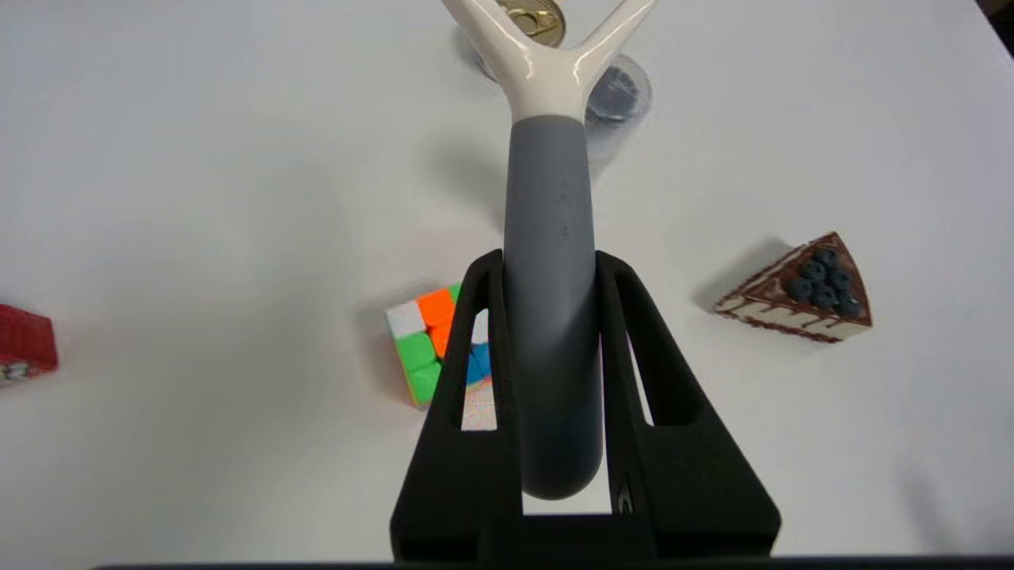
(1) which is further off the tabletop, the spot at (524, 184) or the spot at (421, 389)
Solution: spot at (524, 184)
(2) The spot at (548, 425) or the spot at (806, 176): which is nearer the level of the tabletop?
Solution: spot at (806, 176)
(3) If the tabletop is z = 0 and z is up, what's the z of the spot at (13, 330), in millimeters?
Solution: 34
